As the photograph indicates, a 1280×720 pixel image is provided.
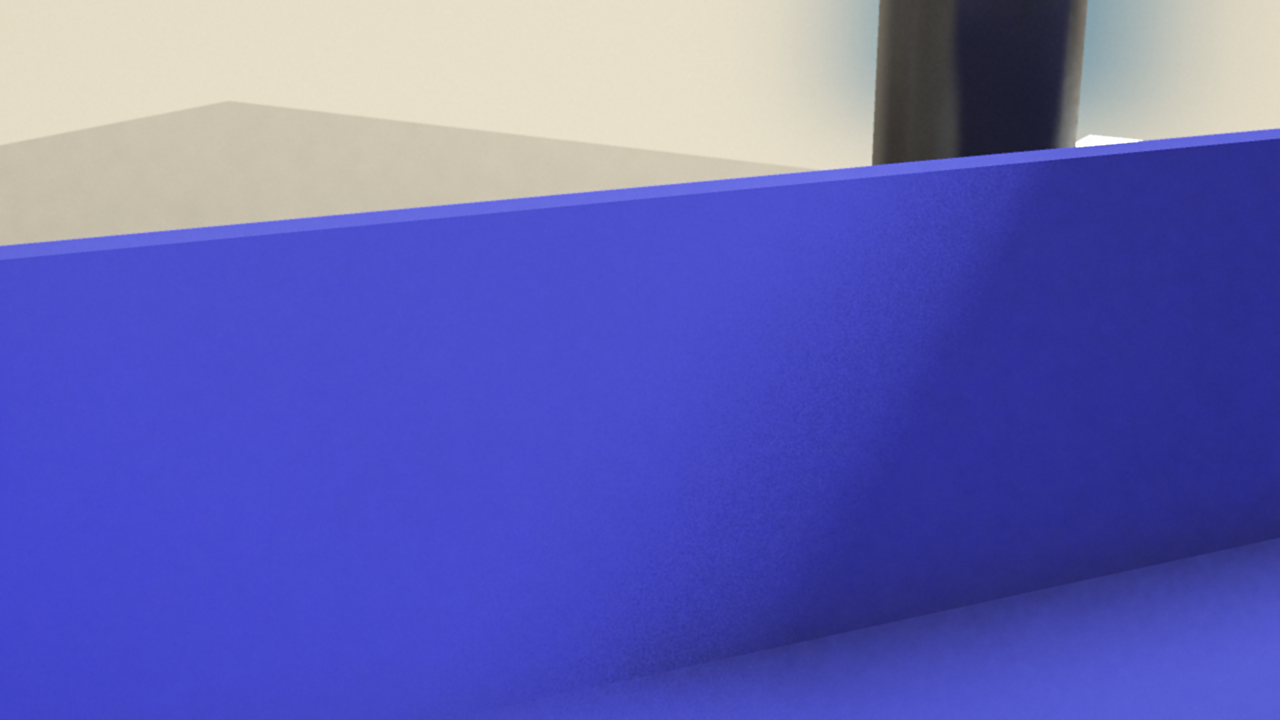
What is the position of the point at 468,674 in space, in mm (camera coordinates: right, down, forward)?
(-24, 44, 249)

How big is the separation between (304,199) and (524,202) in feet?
15.248

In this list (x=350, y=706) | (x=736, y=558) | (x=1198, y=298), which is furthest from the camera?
(x=1198, y=298)

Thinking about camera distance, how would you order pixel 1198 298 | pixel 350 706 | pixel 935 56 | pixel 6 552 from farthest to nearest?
pixel 935 56, pixel 1198 298, pixel 350 706, pixel 6 552

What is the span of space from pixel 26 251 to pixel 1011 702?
148mm

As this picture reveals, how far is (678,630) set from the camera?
26.3cm

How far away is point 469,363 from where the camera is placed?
0.236 meters

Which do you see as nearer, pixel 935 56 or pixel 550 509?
pixel 550 509

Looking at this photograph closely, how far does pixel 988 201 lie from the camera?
266 mm

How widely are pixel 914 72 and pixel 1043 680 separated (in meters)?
0.176

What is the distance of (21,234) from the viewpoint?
4.377 m

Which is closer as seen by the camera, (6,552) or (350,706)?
(6,552)

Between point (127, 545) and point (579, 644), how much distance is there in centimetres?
6.7

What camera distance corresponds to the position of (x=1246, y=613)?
0.284 metres

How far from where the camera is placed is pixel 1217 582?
29.6 cm

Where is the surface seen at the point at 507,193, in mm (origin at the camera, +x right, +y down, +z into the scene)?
(-363, -457, 4872)

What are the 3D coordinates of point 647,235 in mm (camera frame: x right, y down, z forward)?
(1, -17, 243)

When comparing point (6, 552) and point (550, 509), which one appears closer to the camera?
point (6, 552)

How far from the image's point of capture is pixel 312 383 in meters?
0.227

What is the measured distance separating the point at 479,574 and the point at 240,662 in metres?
0.034

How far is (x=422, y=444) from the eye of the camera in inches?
9.31

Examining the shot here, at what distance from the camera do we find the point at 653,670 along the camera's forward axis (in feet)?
0.863
